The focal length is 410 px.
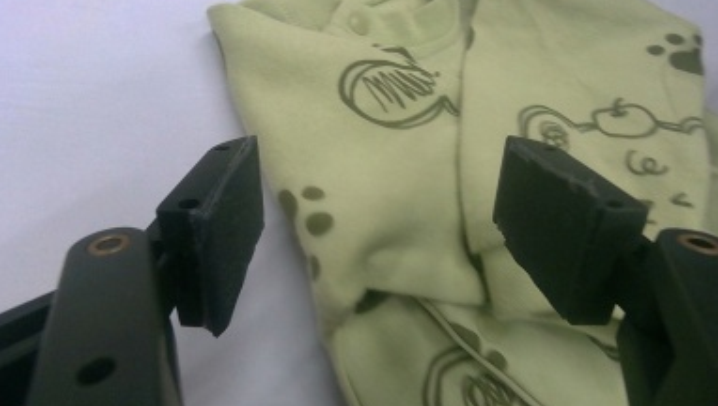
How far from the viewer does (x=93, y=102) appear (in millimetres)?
136

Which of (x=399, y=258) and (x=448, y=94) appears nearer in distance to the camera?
(x=399, y=258)

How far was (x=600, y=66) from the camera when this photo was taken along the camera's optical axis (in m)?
0.177

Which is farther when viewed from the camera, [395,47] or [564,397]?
[395,47]

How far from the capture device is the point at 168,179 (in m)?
0.132

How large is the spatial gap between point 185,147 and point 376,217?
0.071m

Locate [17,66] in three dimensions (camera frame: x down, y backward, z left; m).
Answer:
(-0.046, -0.135, 0.115)

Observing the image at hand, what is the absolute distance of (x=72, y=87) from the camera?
13.7 centimetres

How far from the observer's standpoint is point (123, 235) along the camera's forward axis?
0.075 m

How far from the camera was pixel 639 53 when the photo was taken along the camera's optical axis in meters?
0.177

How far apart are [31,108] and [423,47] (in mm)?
145

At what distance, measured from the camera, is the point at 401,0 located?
182 mm

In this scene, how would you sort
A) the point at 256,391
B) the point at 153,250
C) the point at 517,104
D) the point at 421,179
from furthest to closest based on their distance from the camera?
1. the point at 517,104
2. the point at 421,179
3. the point at 256,391
4. the point at 153,250

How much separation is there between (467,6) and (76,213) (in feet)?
0.572

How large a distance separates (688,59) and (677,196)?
72 mm

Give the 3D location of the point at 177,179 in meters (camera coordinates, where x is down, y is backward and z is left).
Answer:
(-0.008, -0.133, 0.059)

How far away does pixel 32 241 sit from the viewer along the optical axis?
0.114 m

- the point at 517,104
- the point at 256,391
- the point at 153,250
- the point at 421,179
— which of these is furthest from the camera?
the point at 517,104

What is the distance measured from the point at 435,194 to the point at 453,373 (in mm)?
55

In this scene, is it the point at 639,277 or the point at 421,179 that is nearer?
the point at 639,277

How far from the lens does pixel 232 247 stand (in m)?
0.086

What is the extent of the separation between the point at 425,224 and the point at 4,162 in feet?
0.424

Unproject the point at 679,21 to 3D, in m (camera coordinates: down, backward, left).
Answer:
(-0.082, -0.186, -0.145)
